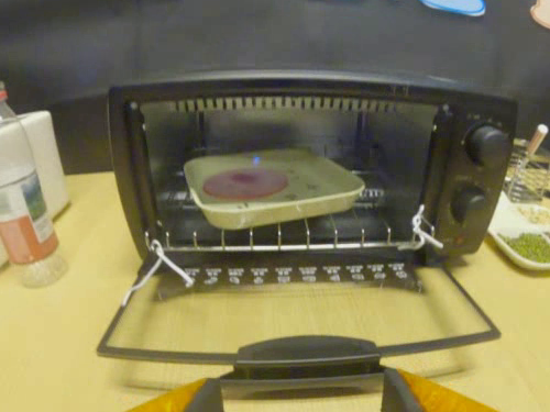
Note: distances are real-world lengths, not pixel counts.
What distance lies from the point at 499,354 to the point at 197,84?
0.36m

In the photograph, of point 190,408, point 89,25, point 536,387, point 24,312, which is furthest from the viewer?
point 89,25

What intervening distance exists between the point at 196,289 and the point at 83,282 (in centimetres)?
13.8

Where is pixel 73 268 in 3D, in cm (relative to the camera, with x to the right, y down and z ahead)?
(-24.3, 8.1, 36.7)

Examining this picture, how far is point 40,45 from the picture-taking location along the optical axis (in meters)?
0.50

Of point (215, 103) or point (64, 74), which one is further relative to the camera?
point (64, 74)

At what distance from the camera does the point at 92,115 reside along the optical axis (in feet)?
1.95

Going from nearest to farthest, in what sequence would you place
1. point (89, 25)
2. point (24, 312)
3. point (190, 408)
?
1. point (190, 408)
2. point (24, 312)
3. point (89, 25)

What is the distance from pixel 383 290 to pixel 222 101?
246 mm

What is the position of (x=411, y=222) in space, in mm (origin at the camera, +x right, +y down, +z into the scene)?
(141, 18, 344)

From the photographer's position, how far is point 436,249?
337 mm

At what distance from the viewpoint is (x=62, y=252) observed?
0.40 meters

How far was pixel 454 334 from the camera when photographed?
25.6 centimetres

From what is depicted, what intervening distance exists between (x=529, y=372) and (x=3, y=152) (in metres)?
0.53

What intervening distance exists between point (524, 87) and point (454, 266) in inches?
21.52

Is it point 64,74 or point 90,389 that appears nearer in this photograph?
point 90,389

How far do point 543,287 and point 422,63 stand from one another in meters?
0.49

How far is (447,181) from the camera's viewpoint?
11.90 inches

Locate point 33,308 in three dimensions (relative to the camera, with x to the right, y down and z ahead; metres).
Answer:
(-0.261, 0.119, 0.298)

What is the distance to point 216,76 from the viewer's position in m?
0.25

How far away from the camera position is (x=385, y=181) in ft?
1.31

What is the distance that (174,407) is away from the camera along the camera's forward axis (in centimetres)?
10.9

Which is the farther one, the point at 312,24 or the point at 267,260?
the point at 312,24
